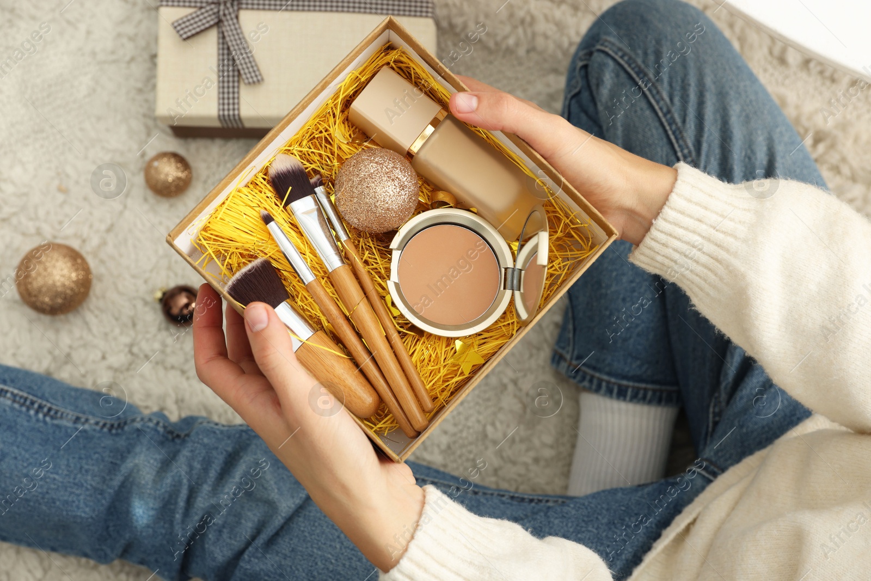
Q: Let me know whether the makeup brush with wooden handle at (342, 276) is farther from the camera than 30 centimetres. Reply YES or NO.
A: YES
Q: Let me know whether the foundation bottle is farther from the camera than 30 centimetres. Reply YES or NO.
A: YES
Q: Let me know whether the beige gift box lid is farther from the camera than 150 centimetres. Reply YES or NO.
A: NO
